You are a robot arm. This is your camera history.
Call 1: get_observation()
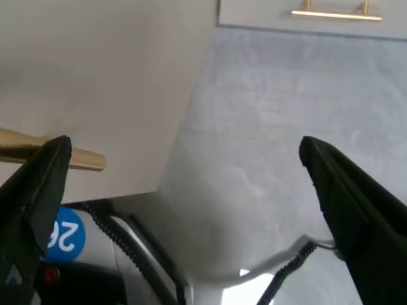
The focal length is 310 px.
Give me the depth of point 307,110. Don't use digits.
Seventy-seven centimetres.
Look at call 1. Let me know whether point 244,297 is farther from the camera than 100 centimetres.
No.
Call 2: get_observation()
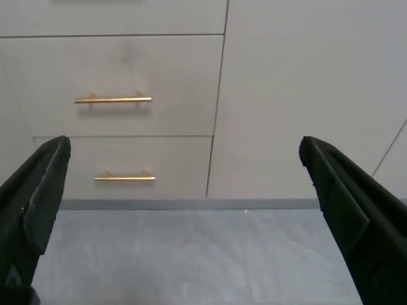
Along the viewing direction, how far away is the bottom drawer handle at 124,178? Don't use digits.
Seventy-four centimetres.
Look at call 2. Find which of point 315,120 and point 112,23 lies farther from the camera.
Point 315,120.
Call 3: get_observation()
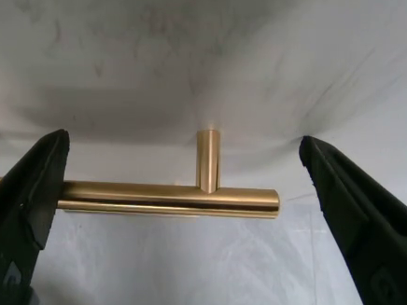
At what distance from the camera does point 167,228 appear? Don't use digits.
Fifty-four centimetres.
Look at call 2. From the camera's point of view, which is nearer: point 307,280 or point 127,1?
Point 127,1.
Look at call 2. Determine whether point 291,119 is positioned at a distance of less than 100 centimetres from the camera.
Yes.
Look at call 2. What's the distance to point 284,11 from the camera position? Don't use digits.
Fifty-one centimetres.
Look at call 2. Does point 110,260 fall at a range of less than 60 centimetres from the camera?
No.
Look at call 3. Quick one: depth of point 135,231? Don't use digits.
Fifty-three centimetres.
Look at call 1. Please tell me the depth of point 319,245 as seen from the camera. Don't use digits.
Seventy-five centimetres.
